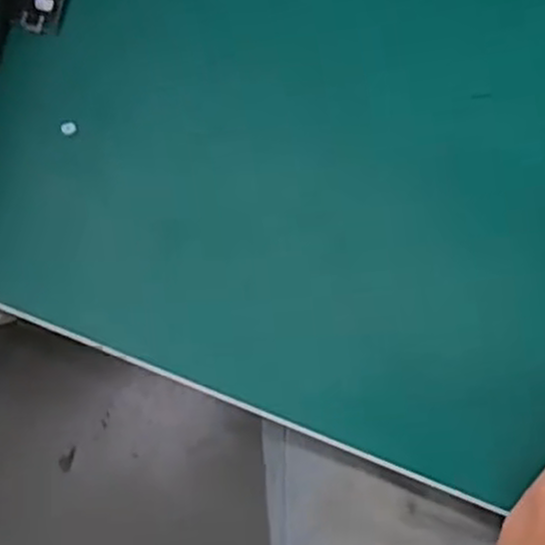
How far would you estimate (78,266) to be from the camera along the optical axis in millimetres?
391

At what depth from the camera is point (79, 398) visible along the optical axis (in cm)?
114.1

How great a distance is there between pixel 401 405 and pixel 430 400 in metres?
0.014

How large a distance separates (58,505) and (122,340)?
839mm

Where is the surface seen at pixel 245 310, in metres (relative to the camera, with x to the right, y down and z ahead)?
(-0.012, 0.018, 0.378)

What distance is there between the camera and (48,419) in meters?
1.150

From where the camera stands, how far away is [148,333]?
1.255ft

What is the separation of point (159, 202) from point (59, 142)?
0.182 feet

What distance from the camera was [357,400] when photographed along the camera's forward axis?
0.356 meters

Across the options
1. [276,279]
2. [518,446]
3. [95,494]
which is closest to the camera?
[518,446]

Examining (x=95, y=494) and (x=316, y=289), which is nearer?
(x=316, y=289)

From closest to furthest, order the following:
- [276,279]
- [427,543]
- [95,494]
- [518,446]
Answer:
[518,446]
[276,279]
[427,543]
[95,494]

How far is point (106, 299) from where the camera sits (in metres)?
0.389

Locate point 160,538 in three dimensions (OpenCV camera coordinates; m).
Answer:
(-0.154, 0.370, 1.097)

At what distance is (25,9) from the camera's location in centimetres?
40.9

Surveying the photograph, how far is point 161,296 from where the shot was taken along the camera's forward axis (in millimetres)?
385

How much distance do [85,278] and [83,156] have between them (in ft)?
0.193

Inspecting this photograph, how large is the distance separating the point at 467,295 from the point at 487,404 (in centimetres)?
5.2

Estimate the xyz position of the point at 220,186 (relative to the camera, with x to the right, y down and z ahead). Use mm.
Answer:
(-24, -40, 390)

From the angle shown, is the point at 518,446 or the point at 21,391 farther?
the point at 21,391

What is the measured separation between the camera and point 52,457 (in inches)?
45.07

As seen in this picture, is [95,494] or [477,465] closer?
[477,465]

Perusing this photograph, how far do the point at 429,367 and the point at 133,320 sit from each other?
141 mm
